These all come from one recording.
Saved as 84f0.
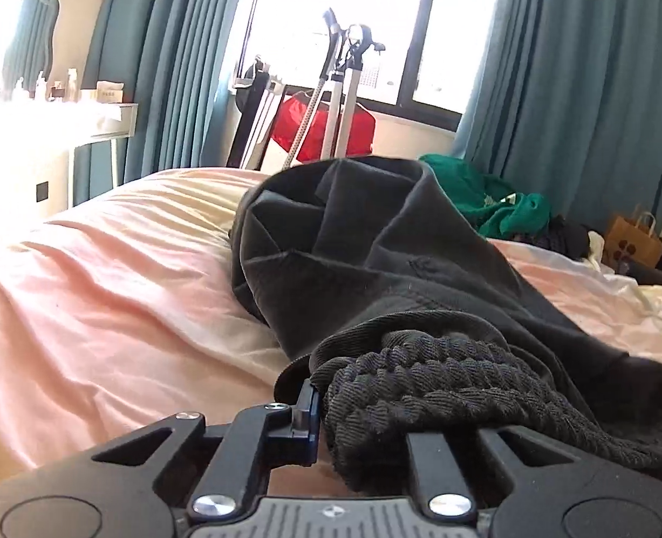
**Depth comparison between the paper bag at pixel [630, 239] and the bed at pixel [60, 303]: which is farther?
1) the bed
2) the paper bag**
2) the paper bag

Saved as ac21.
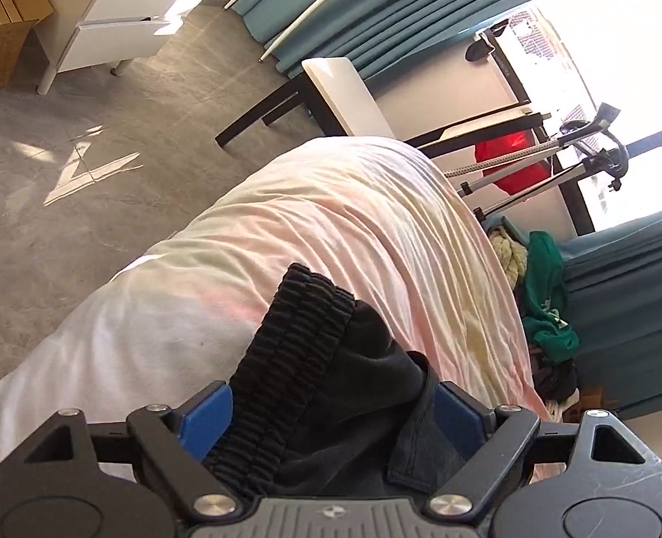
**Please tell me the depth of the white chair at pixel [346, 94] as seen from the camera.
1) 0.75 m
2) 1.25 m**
2) 1.25 m

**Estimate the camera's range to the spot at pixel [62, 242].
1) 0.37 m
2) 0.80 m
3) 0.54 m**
2) 0.80 m

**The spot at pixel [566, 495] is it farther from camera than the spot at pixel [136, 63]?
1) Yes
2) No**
2) No

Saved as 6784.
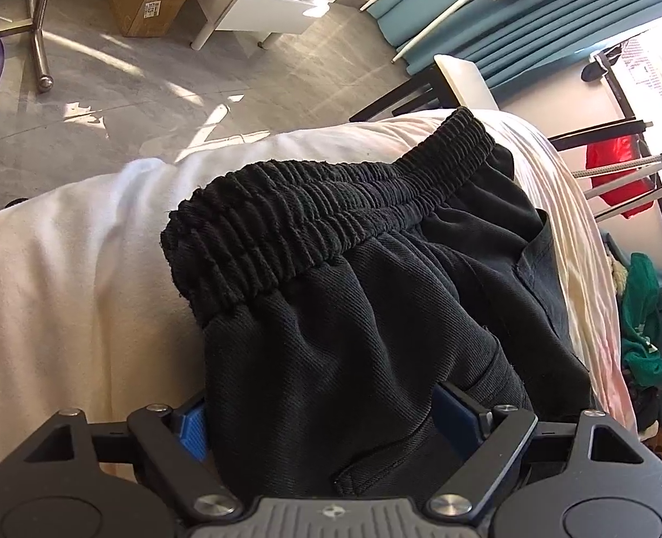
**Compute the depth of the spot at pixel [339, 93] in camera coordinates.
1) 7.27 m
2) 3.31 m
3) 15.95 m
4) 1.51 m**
4) 1.51 m

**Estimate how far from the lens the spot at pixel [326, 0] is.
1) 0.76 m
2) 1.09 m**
2) 1.09 m

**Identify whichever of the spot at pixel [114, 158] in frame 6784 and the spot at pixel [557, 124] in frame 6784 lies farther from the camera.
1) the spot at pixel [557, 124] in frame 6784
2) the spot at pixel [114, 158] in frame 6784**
1) the spot at pixel [557, 124] in frame 6784

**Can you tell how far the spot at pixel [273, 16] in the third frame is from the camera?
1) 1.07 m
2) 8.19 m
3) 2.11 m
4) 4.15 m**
1) 1.07 m

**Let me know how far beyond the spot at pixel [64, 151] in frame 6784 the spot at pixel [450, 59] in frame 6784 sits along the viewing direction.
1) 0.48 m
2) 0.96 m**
1) 0.48 m

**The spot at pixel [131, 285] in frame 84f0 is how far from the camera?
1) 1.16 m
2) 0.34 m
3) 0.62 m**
2) 0.34 m

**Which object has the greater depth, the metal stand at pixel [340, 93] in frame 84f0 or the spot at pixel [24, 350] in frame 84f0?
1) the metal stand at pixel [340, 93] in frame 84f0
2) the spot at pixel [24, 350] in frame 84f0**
1) the metal stand at pixel [340, 93] in frame 84f0

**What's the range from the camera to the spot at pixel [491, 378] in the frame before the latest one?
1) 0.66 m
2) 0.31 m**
1) 0.66 m

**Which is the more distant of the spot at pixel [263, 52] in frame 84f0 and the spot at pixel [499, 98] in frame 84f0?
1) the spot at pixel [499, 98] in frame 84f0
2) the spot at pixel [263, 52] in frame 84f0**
2) the spot at pixel [263, 52] in frame 84f0

